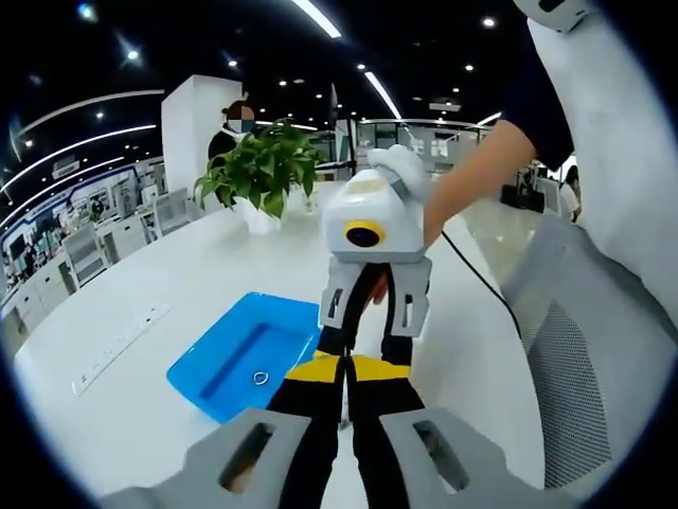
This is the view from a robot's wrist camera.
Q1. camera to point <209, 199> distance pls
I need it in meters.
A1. Roughly 2.463 m.

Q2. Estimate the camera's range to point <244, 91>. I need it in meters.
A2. 2.805 m, roughly.

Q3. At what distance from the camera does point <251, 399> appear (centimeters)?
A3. That's 18.2 cm.

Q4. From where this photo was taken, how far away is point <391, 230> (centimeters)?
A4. The depth is 14.3 cm.

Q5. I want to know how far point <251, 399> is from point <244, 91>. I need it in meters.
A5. 4.279 m or so.

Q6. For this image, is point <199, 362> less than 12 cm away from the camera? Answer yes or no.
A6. No.

